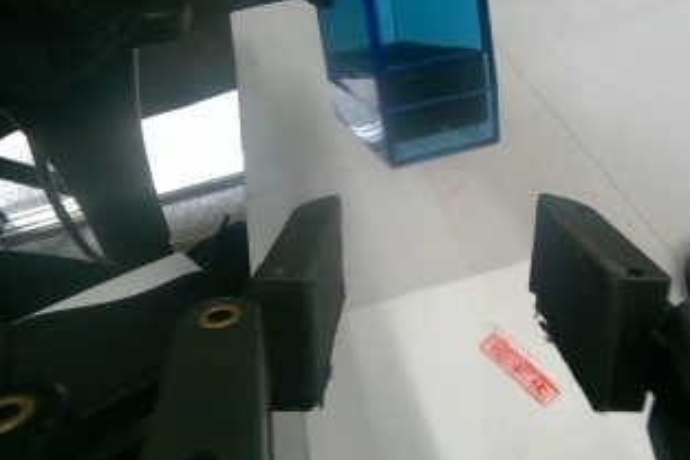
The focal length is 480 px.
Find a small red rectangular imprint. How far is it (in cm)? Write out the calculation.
Pixel: (499, 348)
Endpoints: (488, 340), (553, 399)
Size in pixels = sqrt((553 - 488)^2 + (399 - 340)^2) = 88 px
Actual size: about 3.4 cm
Distance from the camera = focal length * actual size / size in pixels = 480 * 3.4 / 88 = 18.5 cm
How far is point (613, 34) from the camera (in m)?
0.36
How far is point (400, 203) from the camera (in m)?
0.27
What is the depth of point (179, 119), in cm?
145.7
